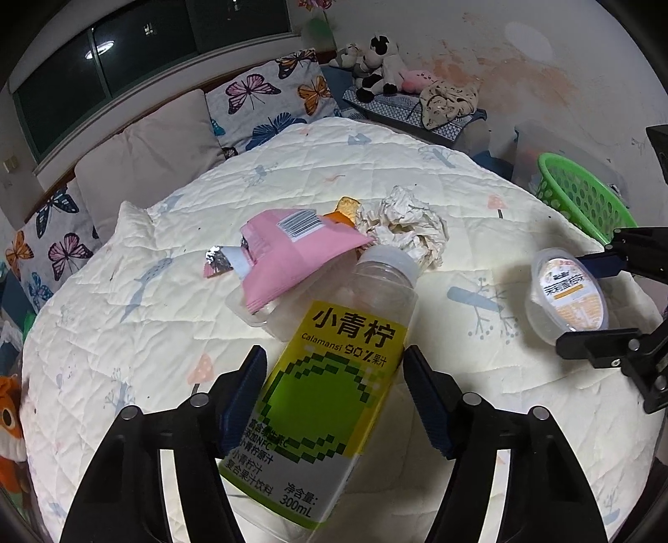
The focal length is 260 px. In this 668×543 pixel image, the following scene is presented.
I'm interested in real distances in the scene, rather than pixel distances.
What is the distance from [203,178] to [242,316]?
27.6 cm

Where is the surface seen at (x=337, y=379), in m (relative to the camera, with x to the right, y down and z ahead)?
(0.002, 0.039, 0.101)

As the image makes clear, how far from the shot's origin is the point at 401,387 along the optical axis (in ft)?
0.45

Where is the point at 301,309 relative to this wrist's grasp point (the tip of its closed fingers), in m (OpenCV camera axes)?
(-0.017, -0.021, 0.010)

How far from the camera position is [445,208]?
0.22 metres

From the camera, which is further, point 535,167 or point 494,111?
point 494,111

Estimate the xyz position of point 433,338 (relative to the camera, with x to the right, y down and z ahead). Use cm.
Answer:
(6.3, 3.4, 15.2)

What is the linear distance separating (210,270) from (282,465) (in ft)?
0.58

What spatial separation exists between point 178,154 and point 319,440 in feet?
3.15

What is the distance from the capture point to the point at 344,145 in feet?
1.07

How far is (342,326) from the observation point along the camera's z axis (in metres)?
0.12

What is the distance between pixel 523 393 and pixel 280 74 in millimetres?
1153

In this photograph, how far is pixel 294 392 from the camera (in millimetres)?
99

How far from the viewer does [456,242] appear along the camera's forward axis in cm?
19.6

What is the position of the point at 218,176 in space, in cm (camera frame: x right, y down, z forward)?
(-16.8, -15.8, 32.7)

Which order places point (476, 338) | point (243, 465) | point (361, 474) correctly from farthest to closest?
1. point (476, 338)
2. point (361, 474)
3. point (243, 465)

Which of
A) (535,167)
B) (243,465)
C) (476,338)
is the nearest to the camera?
(243,465)

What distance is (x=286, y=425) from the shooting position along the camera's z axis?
0.09 metres

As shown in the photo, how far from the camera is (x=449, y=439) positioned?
2.47 inches

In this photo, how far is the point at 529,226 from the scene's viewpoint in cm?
19.9

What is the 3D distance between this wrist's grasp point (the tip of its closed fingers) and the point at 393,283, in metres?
0.05

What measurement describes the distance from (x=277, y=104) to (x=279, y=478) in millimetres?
1072

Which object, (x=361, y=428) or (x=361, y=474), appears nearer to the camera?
(x=361, y=428)

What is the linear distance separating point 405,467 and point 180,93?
73.35 inches

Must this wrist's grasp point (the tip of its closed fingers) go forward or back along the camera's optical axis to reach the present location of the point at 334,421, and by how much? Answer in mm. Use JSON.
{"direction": "back", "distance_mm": 41}

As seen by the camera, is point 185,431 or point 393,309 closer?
point 185,431

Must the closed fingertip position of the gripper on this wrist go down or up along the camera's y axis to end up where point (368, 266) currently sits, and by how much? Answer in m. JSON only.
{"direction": "up", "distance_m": 0.045}
